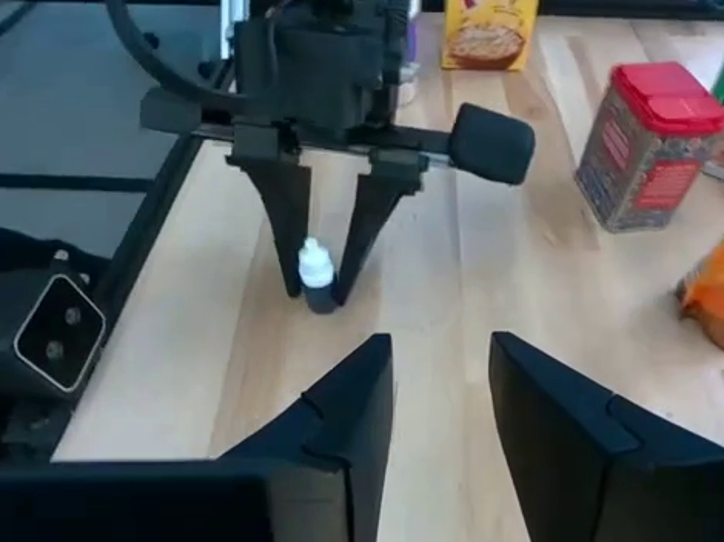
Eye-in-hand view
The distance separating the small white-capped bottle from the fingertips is 150mm.
